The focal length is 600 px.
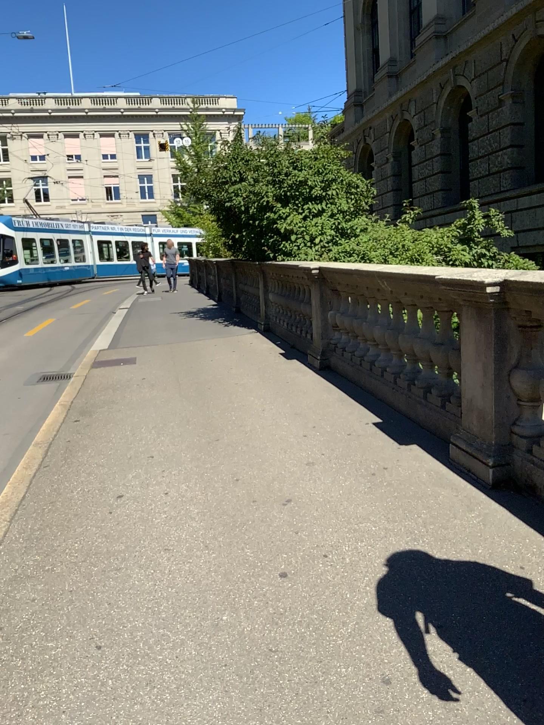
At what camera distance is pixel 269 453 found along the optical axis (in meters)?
3.85

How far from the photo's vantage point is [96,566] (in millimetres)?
2605

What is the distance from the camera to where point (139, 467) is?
147 inches

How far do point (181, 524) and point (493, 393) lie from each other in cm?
168

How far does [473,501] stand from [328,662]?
1.33 meters

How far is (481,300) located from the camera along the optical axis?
3.06 meters

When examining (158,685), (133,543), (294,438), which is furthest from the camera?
(294,438)

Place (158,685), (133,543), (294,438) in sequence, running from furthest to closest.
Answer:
(294,438), (133,543), (158,685)

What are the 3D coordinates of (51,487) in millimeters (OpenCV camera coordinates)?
(-1286, 734, 3502)

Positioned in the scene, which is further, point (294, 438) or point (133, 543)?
point (294, 438)

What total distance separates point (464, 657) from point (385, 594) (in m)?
0.41

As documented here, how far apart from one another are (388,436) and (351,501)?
108cm

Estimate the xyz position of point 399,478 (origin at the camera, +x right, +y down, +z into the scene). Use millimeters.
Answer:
(686, 643, 3285)

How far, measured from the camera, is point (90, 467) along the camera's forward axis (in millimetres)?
3768

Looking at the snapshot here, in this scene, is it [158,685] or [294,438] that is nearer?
[158,685]

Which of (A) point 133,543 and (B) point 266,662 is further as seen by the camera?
(A) point 133,543

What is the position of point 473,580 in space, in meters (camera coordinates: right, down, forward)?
(0.76, 0.84, 2.30)

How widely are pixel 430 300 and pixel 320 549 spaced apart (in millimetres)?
1884

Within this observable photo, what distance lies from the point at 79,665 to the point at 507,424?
7.16ft

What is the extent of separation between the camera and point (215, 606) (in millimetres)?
2256

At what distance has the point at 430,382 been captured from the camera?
4035 millimetres

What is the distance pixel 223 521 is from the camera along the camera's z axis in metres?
2.94

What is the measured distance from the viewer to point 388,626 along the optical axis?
2061 mm
